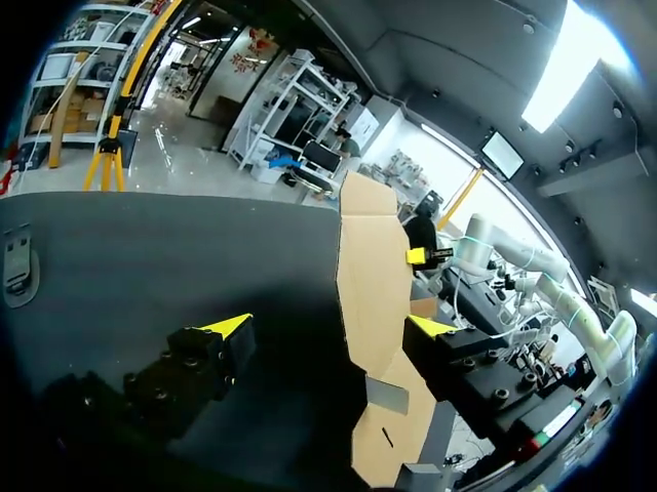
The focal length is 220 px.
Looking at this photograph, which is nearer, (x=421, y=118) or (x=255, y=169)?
(x=255, y=169)

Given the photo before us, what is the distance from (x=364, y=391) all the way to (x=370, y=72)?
5034mm

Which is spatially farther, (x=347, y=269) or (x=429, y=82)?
(x=429, y=82)

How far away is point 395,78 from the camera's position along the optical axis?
11.922 feet

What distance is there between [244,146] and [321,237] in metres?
2.805

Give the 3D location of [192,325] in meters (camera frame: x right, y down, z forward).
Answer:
(-0.152, 0.094, 0.191)

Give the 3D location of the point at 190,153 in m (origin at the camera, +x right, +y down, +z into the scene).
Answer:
(-1.832, -1.145, 2.250)

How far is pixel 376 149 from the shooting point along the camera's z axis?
4627 millimetres

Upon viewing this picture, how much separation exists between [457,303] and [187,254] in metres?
1.394

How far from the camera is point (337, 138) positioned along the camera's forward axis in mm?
3409

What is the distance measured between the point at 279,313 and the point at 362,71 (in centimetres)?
491.2

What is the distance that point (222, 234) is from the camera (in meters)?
0.347

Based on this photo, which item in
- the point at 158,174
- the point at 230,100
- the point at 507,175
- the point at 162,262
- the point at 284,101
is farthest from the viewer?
the point at 230,100

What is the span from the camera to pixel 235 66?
1.995 m

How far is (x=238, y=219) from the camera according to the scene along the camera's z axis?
0.412m

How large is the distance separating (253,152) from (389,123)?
3245mm

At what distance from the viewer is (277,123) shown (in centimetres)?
262.3

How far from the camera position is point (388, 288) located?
10.09 inches

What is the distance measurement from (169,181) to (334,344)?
2.079m

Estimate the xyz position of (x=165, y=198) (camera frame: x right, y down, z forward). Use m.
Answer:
(-0.304, -0.078, 0.312)

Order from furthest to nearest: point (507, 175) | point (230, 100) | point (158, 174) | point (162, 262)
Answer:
point (230, 100) > point (158, 174) > point (507, 175) > point (162, 262)

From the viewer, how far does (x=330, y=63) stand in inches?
138.96

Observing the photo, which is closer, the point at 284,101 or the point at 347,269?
the point at 347,269
